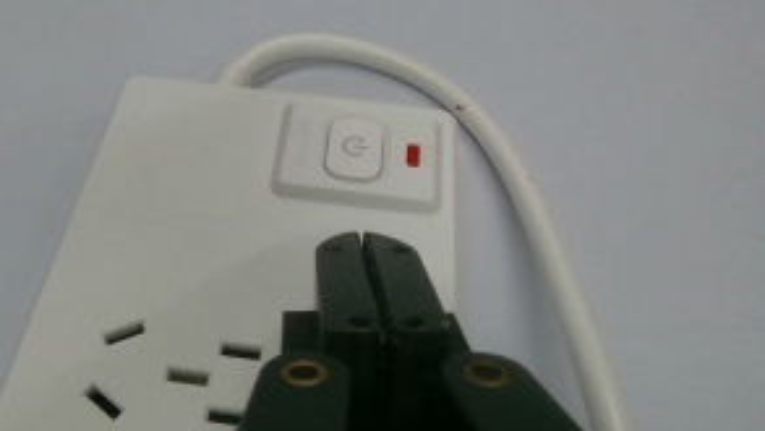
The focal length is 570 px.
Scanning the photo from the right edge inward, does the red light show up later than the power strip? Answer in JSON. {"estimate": "no"}
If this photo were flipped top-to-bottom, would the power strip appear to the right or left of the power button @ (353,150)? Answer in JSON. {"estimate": "left"}
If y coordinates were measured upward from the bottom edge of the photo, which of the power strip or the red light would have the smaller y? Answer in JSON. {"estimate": "the power strip"}
